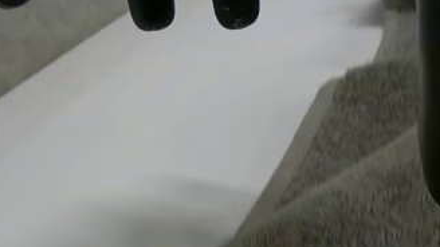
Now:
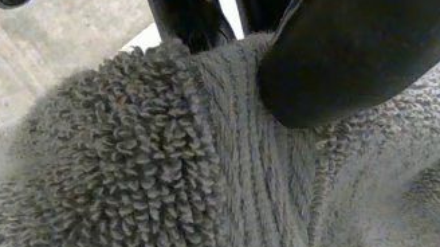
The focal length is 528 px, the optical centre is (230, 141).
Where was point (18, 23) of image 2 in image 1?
out of view
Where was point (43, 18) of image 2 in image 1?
out of view
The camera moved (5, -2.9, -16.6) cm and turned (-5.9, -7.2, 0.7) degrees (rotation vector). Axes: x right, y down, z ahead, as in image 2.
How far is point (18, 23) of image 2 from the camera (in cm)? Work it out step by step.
Match in image 1: out of view, so can't triangulate
Depth: about 68.5 cm
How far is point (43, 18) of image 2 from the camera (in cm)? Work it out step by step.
Match in image 1: out of view, so can't triangulate
Depth: about 70.4 cm
